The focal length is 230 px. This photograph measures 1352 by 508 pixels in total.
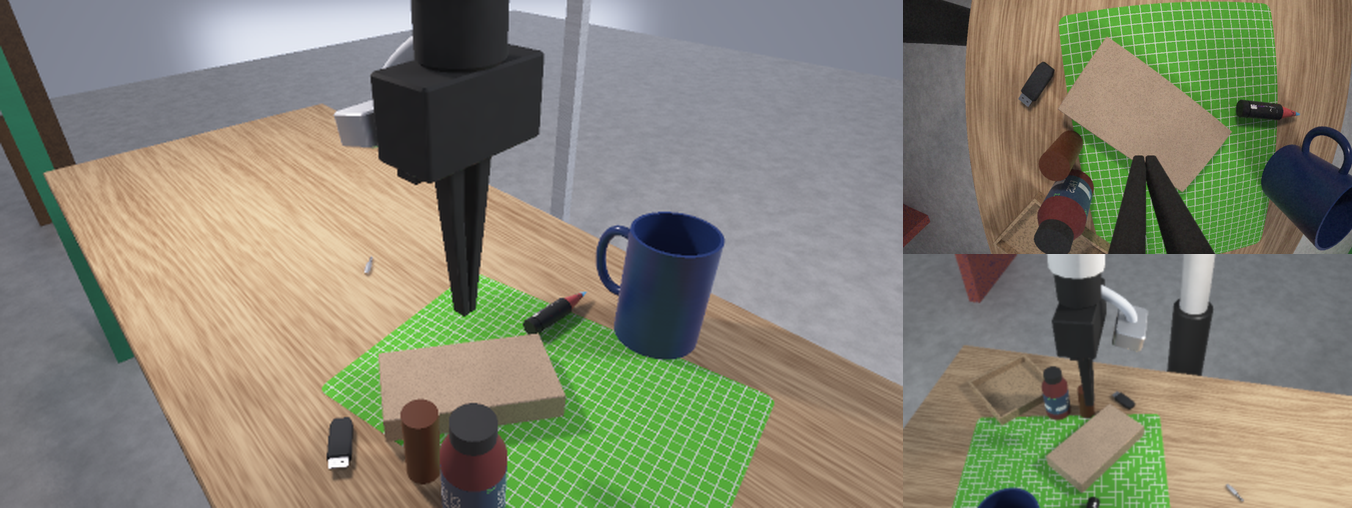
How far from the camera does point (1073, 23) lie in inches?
8.17

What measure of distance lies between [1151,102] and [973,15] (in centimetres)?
21.7

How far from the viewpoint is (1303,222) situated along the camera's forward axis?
166 millimetres

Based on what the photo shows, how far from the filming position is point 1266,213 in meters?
0.27

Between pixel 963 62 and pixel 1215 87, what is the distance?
1.23m

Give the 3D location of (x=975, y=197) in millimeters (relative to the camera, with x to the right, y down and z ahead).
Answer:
(-917, 433, 1166)

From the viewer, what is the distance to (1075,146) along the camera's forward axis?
207 mm

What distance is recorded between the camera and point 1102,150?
240 millimetres

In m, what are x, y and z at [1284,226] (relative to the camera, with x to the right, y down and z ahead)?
(0.235, 0.151, 0.275)

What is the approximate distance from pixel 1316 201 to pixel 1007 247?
1.206ft

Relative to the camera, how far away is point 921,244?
1.32 meters

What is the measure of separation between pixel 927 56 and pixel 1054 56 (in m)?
1.34

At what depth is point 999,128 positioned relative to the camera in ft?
0.77

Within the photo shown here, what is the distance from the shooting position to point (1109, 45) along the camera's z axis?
0.625 ft

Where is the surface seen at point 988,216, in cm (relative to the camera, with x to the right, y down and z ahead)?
(-18.8, 12.3, 26.5)

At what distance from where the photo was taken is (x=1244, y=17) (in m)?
0.20
